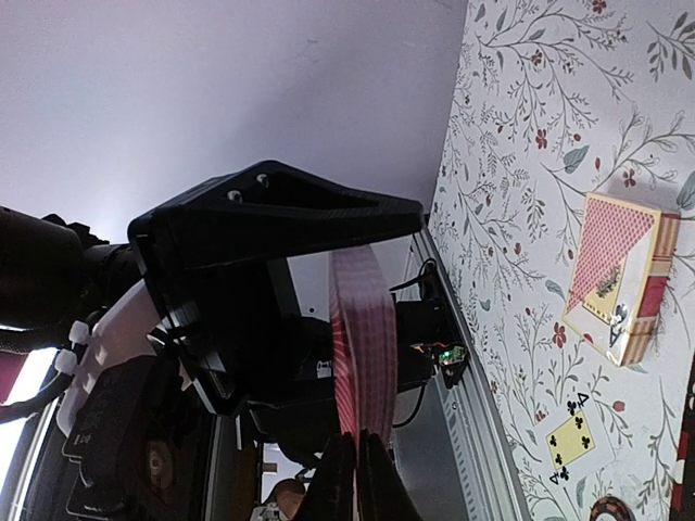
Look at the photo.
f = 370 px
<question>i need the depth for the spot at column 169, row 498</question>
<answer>0.080 m</answer>
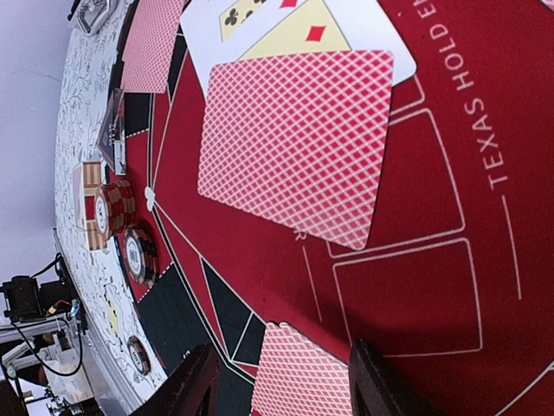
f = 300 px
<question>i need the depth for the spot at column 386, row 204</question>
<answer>0.084 m</answer>
